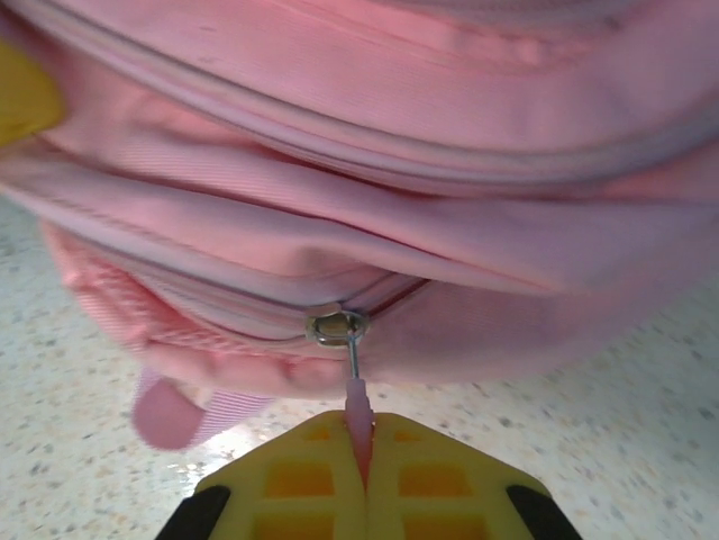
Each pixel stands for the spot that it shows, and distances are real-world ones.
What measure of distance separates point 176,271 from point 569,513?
0.522ft

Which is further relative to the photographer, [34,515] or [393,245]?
[34,515]

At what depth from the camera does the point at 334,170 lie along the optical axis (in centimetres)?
11.4

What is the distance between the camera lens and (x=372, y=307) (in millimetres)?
120

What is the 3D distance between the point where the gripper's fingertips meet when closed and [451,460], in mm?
26

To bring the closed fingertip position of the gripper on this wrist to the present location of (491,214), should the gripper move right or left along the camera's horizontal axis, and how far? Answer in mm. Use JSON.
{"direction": "right", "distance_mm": 32}

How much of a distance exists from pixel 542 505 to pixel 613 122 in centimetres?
9.9

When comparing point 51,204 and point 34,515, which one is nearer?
point 51,204

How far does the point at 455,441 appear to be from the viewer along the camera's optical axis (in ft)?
0.250

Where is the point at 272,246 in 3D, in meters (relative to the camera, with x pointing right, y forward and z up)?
(-0.021, 0.105, 0.007)

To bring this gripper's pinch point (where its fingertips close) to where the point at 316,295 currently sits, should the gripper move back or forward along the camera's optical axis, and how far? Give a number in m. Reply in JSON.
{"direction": "forward", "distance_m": 0.021}

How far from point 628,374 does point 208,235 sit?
154mm

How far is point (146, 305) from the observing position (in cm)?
11.6

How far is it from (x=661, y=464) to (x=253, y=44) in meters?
0.191

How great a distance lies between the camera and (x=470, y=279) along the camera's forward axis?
11.1 cm

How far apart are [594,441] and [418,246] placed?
4.42 inches

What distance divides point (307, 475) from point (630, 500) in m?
0.146

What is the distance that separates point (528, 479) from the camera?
65 millimetres

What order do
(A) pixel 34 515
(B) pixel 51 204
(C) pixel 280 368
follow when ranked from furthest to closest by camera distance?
1. (A) pixel 34 515
2. (C) pixel 280 368
3. (B) pixel 51 204

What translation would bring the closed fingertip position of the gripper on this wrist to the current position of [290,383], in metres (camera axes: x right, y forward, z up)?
(-0.022, 0.037, 0.002)

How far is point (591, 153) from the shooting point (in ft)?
0.369

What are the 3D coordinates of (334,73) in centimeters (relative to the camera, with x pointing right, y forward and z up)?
(-0.7, 10.9, 5.0)

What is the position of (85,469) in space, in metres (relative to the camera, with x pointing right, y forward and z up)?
(-0.116, 0.184, -0.082)

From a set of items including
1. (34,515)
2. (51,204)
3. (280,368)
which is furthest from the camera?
(34,515)

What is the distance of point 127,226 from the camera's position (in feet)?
0.349

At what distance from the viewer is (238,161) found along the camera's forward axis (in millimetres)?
109
